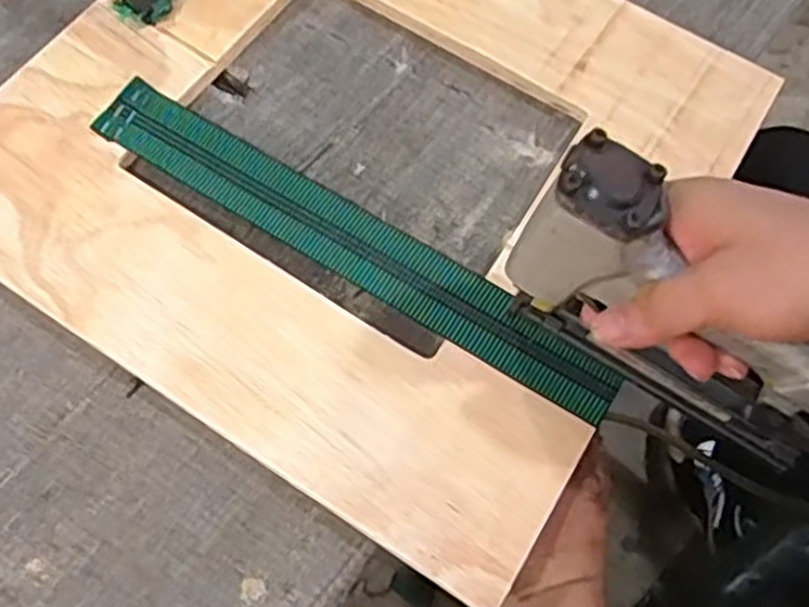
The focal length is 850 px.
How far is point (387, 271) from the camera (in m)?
0.517
